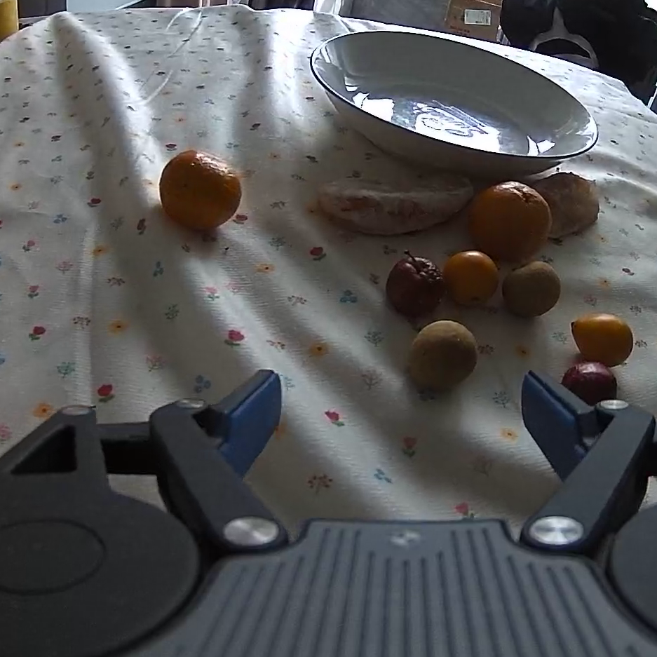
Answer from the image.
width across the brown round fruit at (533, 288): 3 cm.
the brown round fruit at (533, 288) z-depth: 23 cm.
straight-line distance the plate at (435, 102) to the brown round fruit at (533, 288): 21 cm.
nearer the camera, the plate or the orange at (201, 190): The orange.
